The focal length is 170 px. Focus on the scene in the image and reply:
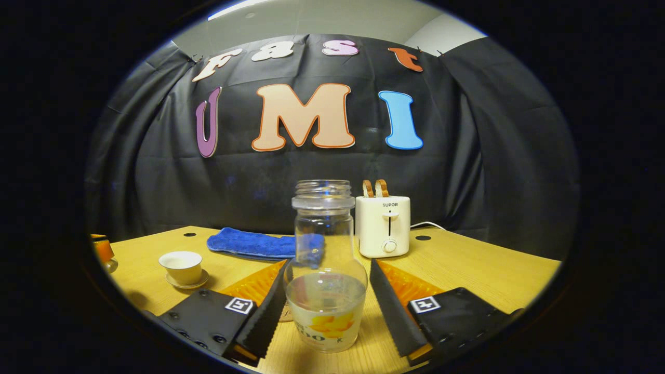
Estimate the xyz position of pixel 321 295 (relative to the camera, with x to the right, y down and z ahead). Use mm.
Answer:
(-8, 79, 92)

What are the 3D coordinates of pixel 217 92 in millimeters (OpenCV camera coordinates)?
(-577, -561, 526)

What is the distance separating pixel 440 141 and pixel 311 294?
816 mm

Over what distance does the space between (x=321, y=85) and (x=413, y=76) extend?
1.731 feet

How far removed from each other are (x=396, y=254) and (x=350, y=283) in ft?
1.137

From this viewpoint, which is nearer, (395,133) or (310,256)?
(310,256)

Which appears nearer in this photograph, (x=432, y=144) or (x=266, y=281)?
(x=266, y=281)

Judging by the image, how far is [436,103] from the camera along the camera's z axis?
61.7 centimetres

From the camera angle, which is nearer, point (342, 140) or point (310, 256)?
point (310, 256)

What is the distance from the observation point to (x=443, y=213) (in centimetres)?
65.0

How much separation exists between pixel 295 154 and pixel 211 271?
518 mm

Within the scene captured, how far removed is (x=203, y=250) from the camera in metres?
0.381

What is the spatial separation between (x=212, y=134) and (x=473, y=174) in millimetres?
1264

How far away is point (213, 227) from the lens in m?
0.636

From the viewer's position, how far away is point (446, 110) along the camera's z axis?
2.020ft

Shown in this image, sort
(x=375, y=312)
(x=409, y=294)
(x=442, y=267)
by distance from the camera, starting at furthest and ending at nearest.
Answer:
(x=442, y=267) → (x=375, y=312) → (x=409, y=294)

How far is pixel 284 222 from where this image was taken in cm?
63.0

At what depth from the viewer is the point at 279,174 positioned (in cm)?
60.3

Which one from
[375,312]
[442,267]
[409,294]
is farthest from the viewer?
[442,267]

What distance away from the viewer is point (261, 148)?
58.1 cm

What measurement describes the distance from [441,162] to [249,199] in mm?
853

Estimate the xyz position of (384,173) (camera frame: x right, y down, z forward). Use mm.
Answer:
(201, -81, 624)

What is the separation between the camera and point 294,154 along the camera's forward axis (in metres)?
0.597
